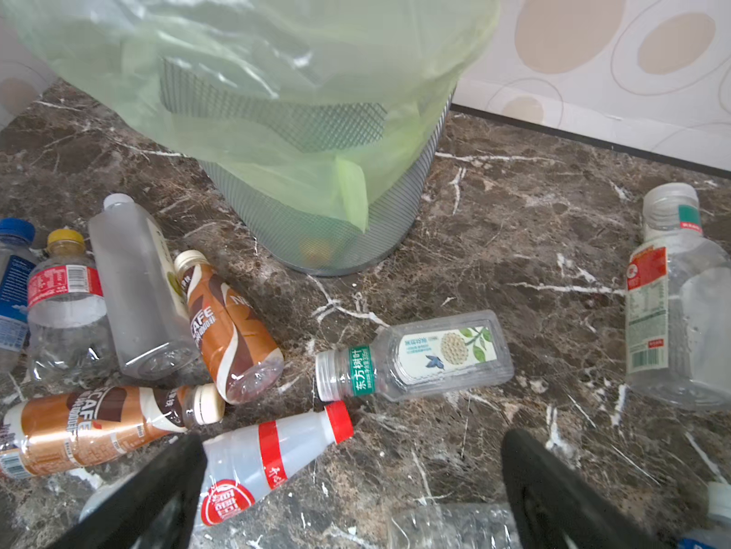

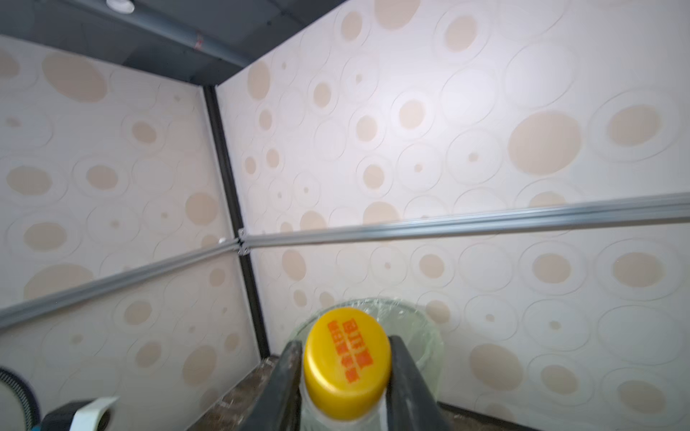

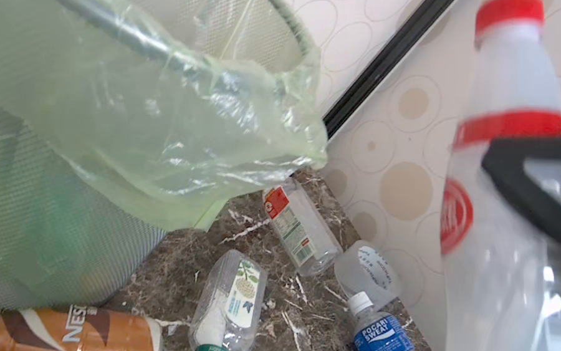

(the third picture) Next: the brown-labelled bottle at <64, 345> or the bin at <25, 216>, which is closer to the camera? bin
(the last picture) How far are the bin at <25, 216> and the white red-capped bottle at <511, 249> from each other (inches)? 10.5
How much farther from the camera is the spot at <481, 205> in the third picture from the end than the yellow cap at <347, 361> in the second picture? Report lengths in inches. 12.0
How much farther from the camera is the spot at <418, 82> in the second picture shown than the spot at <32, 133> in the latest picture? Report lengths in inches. 12.2
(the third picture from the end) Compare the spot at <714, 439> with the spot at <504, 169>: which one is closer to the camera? spot at <714, 439>
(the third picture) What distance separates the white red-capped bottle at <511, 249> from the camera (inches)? 7.4
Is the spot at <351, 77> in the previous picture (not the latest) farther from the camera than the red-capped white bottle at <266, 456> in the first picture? yes
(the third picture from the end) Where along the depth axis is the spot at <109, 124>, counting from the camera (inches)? 17.6
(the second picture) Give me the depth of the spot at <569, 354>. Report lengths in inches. 18.8
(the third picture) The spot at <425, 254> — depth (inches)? 32.0
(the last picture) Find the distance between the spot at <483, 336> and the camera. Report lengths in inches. 7.5
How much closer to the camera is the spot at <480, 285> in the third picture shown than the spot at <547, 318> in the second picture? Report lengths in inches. 11.5
